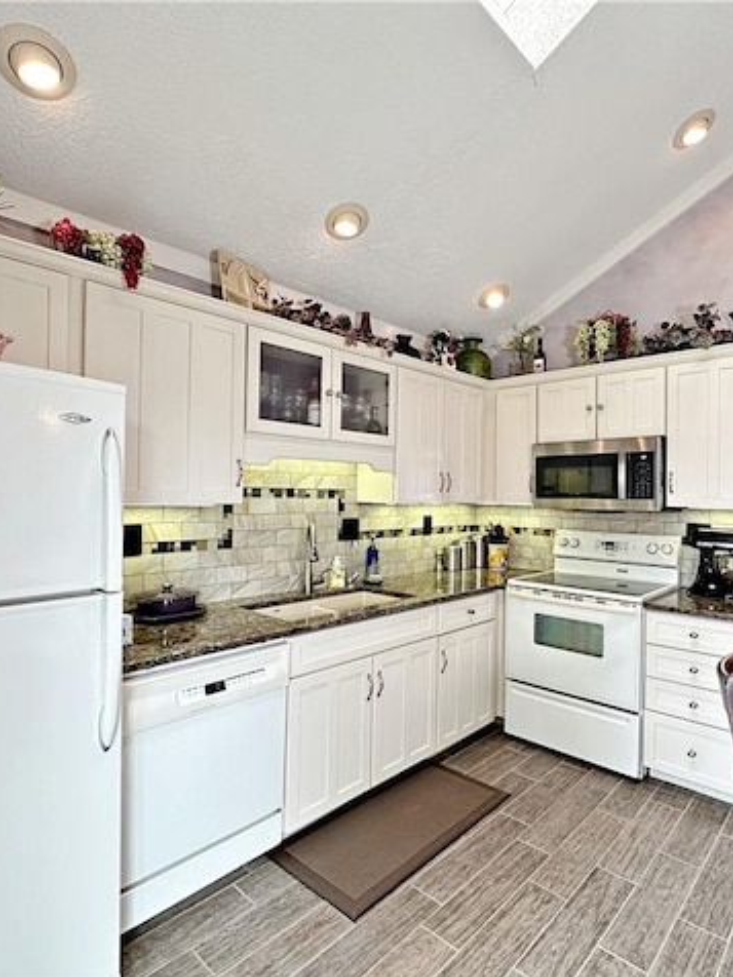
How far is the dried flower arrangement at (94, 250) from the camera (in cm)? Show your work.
Edge pixels: (55, 221), (146, 270)
Physical size ≈ 38.8 cm
Size in the image = sqrt((146 - 55)^2 + (270 - 221)^2) = 103 px
Focal length ≈ 560 px
Distance from the camera = focal length * physical size / size in the image = 560 * 38.8 / 103 = 211.0 cm
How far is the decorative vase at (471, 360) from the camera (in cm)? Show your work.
Edge pixels: (473, 336), (473, 376)
Physical size ≈ 27.9 cm
Size in the image = 376 - 336 = 40 px
Distance from the camera = focal length * physical size / size in the image = 560 * 27.9 / 40 = 390.6 cm
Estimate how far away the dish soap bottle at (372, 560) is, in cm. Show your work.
Edge pixels: (371, 536), (370, 583)
Physical size ≈ 28.8 cm
Size in the image = sqrt((371 - 370)^2 + (583 - 536)^2) = 47 px
Distance from the camera = focal length * physical size / size in the image = 560 * 28.8 / 47 = 343.1 cm
